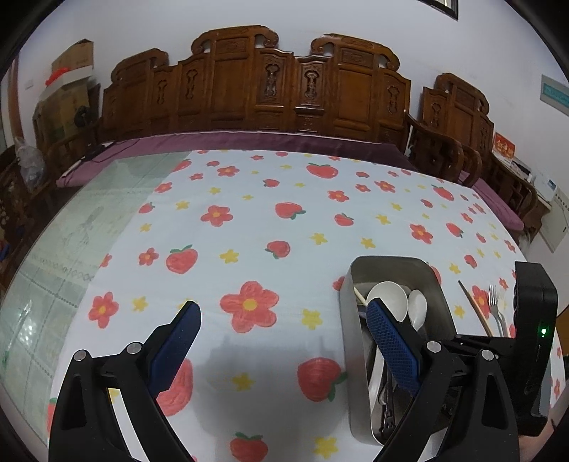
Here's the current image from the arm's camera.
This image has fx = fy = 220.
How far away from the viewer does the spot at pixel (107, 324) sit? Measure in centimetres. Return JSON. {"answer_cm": 20.2}
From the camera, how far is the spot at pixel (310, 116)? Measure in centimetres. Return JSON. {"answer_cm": 106.2}
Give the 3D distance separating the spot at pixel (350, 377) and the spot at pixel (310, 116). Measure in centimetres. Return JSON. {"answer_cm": 121.5}
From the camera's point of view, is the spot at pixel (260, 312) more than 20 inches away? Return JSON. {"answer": false}
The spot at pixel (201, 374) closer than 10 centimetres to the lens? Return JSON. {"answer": false}
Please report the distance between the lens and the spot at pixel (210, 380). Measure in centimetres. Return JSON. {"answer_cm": 18.2}
